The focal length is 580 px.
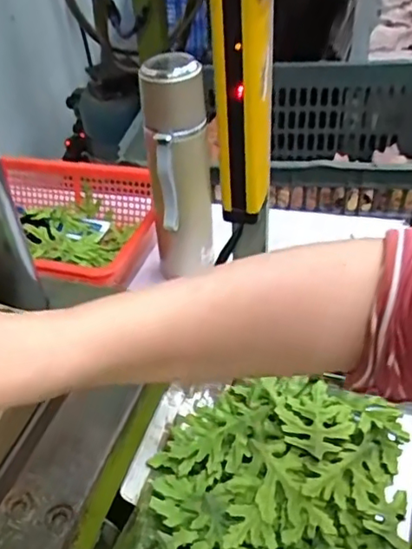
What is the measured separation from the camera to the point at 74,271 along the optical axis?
2.035ft

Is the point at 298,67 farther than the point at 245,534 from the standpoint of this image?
Yes

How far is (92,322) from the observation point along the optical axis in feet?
0.878

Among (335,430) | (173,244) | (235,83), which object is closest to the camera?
(235,83)

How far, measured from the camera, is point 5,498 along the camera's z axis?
1.271 ft

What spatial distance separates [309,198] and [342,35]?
0.502m

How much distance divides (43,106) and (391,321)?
1776mm

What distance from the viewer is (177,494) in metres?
0.472

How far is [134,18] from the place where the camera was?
4.023ft

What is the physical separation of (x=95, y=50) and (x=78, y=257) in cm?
133.0

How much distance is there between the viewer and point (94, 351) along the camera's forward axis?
0.855 feet

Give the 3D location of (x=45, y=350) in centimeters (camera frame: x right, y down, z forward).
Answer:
(-7.1, 3.4, 25.1)

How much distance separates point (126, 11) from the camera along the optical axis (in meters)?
1.294

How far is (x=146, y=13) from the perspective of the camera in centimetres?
122.3

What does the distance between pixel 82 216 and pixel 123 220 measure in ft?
0.201

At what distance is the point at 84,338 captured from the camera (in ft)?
0.854

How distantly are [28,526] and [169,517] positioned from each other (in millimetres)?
128

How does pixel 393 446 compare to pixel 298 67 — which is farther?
pixel 298 67

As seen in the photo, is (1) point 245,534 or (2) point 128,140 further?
(2) point 128,140

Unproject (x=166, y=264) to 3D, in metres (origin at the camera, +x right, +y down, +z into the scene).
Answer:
(-0.051, -0.010, 0.743)

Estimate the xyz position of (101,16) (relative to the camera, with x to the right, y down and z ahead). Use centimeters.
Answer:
(-24.7, -58.8, 146.7)

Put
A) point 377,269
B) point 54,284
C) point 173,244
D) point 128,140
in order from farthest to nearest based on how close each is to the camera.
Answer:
point 128,140
point 173,244
point 54,284
point 377,269

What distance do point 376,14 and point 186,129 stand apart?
988 mm
